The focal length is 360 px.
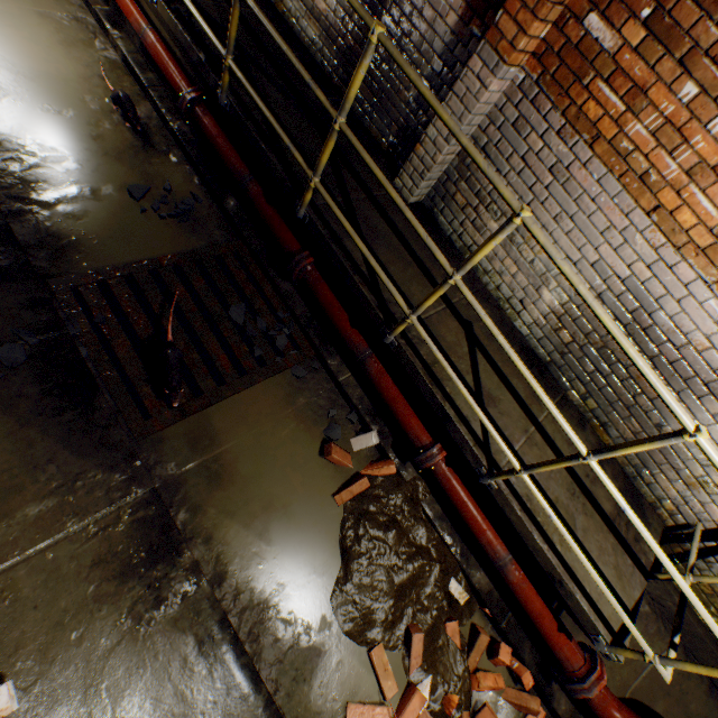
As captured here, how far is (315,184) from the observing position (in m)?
2.64

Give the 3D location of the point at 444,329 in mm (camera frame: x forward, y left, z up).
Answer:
(3002, -718, 249)

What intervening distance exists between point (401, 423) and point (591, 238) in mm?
2076

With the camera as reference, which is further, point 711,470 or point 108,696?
point 711,470

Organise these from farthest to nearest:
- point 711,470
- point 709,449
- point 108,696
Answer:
point 711,470 > point 108,696 > point 709,449

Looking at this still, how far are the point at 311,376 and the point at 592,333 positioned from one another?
2469mm

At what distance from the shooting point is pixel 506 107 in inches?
111

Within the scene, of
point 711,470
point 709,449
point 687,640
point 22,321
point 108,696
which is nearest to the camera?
point 709,449

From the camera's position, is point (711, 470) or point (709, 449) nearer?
point (709, 449)

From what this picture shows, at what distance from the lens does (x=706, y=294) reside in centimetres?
241

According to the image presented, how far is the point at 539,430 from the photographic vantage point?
2.99 meters

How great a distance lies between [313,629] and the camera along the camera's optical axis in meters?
2.53

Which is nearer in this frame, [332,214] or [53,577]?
[53,577]

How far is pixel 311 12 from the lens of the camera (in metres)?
3.75

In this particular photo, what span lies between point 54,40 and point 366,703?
21.6 ft

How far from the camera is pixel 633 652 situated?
7.40 ft

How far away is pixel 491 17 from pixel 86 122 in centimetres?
370

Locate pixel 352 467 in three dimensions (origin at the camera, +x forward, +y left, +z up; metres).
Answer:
(3.18, 0.05, -0.96)

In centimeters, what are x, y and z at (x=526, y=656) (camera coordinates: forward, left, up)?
(302, -141, -251)

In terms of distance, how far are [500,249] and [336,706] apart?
374 cm

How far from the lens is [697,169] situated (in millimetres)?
2209

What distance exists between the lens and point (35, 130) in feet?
10.5

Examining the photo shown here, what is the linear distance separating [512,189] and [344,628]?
12.1 feet
